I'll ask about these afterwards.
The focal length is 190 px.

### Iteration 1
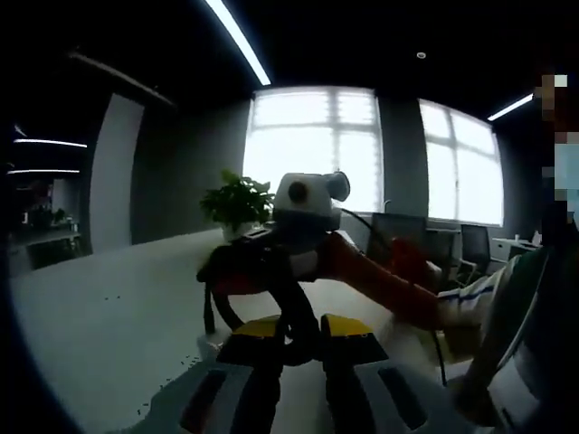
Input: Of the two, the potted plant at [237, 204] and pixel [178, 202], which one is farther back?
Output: pixel [178, 202]
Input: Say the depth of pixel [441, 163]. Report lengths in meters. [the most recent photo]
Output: 1.93m
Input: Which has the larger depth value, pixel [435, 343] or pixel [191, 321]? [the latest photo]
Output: pixel [191, 321]

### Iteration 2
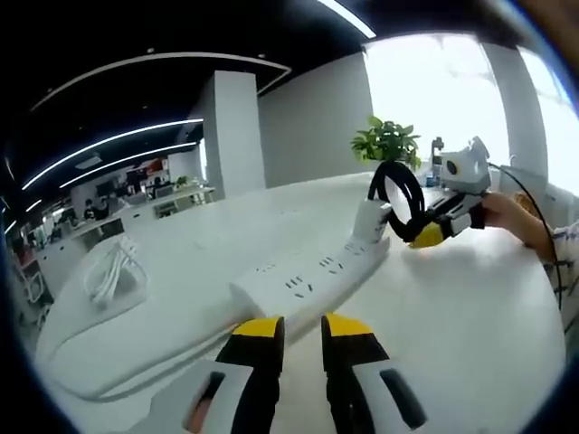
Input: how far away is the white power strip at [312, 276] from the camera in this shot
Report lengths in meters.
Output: 0.18m
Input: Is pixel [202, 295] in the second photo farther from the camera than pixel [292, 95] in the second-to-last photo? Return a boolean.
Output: false
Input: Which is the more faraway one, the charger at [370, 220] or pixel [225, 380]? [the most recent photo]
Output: the charger at [370, 220]
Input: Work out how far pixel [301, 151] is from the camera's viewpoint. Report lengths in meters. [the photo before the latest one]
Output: 2.23m
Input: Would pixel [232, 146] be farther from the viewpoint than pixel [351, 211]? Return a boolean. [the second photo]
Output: true
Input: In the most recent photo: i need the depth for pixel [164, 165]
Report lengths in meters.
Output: 3.98m
